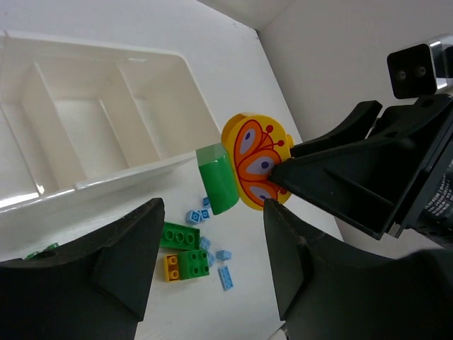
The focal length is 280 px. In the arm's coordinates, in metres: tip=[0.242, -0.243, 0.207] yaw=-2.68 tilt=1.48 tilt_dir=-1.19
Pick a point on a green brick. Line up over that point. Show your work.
Green brick: at (192, 261)
Spot straight below the gripper: (88, 270)
Error right in the image ≈ 0.106 m
Error up in the image ≈ 0.022 m
Image right, in the arm's axes = (cos(yaw), sin(yaw)) = (cos(-2.68), sin(-2.68)) = (-0.895, -0.445)
Image up, in the arm's axes = (-sin(yaw), cos(yaw)) = (0.445, -0.895)
Move = error right × image right + error up × image up = 0.106 × (-0.895, -0.445) + 0.022 × (0.445, -0.895) = (-0.085, -0.067) m
Goal = tip + move = (0.242, -0.243) + (-0.085, -0.067) = (0.157, -0.310) m
Length of the move = √((-0.085)² + (-0.067)²) = 0.108 m
Already lined up (within 0.02 m)? 0.108 ≥ 0.02, so no
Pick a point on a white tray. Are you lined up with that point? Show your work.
White tray: at (102, 117)
Spot straight below the gripper: (88, 270)
Error right in the image ≈ -0.032 m, after correcting for the viewing angle (in raw pixels, the point is right of the landing spot)
Error up in the image ≈ 0.185 m
Image right, in the arm's axes = (cos(yaw), sin(yaw)) = (cos(-2.68), sin(-2.68)) = (-0.895, -0.445)
Image up, in the arm's axes = (-sin(yaw), cos(yaw)) = (0.445, -0.895)
Move = error right × image right + error up × image up = -0.032 × (-0.895, -0.445) + 0.185 × (0.445, -0.895) = (0.111, -0.151) m
Goal = tip + move = (0.242, -0.243) + (0.111, -0.151) = (0.353, -0.394) m
Length of the move = √(0.111² + (-0.151)²) = 0.187 m
Lined up (within 0.02 m)? 0.187 ≥ 0.02, so no
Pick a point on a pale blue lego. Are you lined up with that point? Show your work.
Pale blue lego: at (224, 273)
Spot straight below the gripper: (88, 270)
Error right in the image ≈ 0.186 m
Error up in the image ≈ 0.026 m
Image right, in the arm's axes = (cos(yaw), sin(yaw)) = (cos(-2.68), sin(-2.68)) = (-0.895, -0.445)
Image up, in the arm's axes = (-sin(yaw), cos(yaw)) = (0.445, -0.895)
Move = error right × image right + error up × image up = 0.186 × (-0.895, -0.445) + 0.026 × (0.445, -0.895) = (-0.155, -0.106) m
Goal = tip + move = (0.242, -0.243) + (-0.155, -0.106) = (0.087, -0.349) m
Length of the move = √((-0.155)² + (-0.106)²) = 0.188 m
Lined up (within 0.02 m)? 0.188 ≥ 0.02, so no
